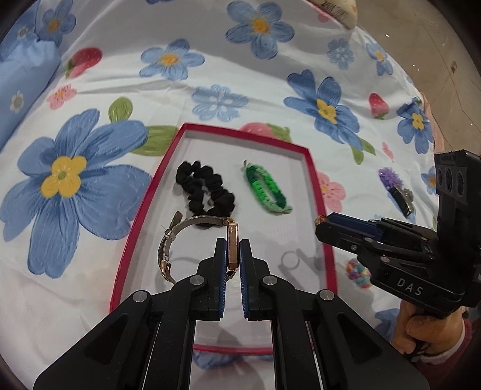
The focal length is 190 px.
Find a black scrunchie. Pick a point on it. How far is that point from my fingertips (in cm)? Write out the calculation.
Where the fingertips would meet: at (231, 245), depth: about 13.1 cm
Black scrunchie: at (204, 176), depth: about 22.7 cm
Ahead = object depth - fingertip depth = 22.7 - 13.1 = 9.6 cm
Right of the fingertips: about -3.4 cm
Down from the fingertips: about -6.0 cm
Total distance = sqrt(ahead^2 + right^2 + down^2) = sqrt(9.6^2 + (-3.4)^2 + (-6.0)^2) = 11.8 cm
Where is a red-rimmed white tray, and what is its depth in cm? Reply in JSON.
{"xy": [284, 240], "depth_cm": 21.2}
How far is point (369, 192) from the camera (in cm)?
30.7
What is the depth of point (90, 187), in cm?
18.5
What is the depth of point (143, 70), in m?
0.296
